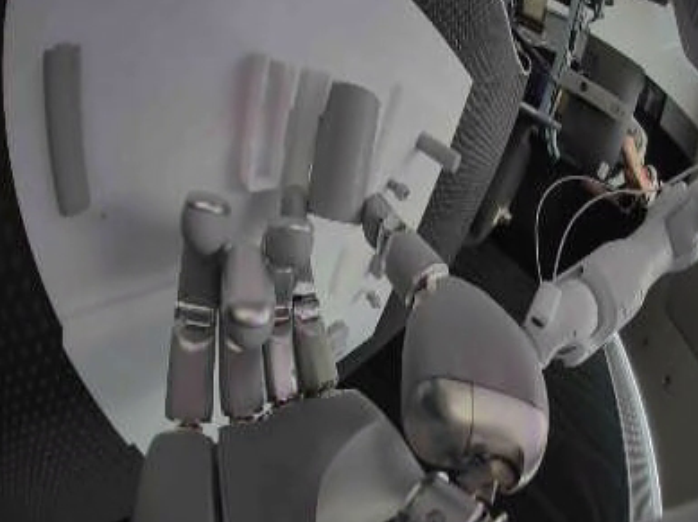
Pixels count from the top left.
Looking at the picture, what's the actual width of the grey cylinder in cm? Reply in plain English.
About 3.0cm.
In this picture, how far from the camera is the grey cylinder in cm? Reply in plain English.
It's roughly 11.8cm from the lens.
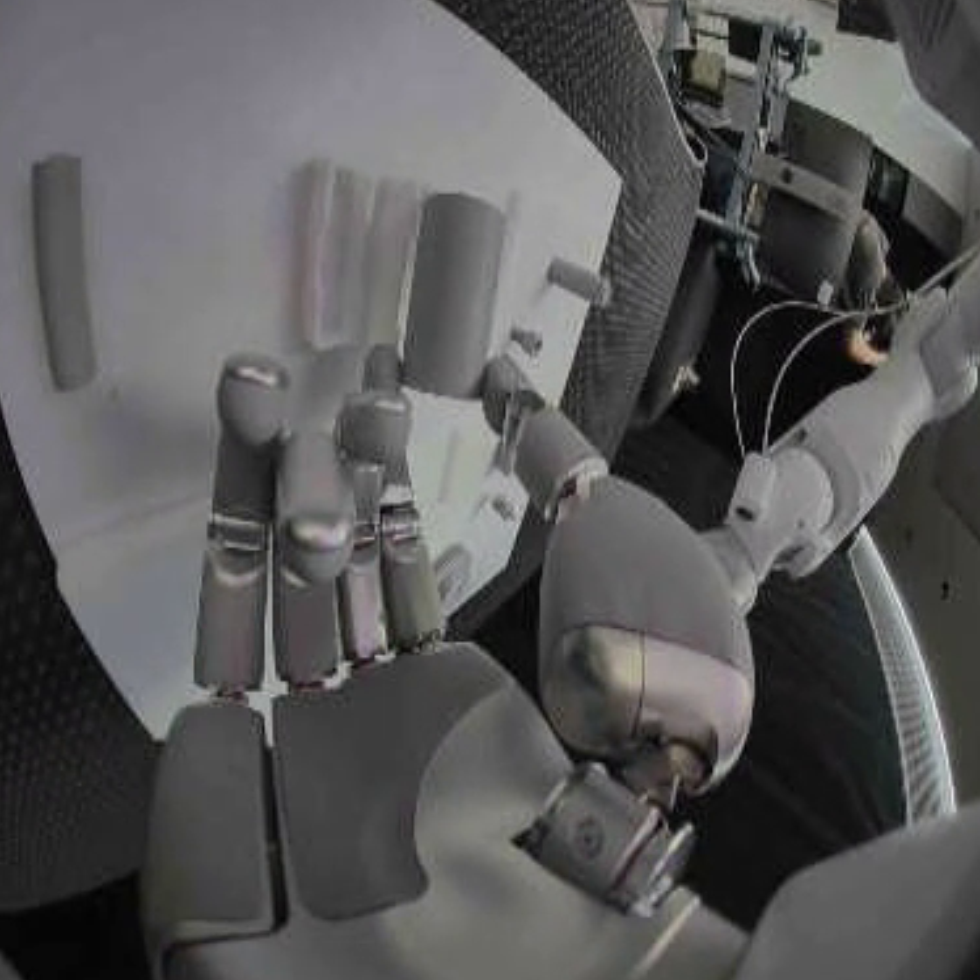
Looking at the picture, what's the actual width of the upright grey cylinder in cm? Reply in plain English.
About 3.0cm.
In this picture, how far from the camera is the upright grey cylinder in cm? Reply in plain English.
It's roughly 11.7cm from the lens.
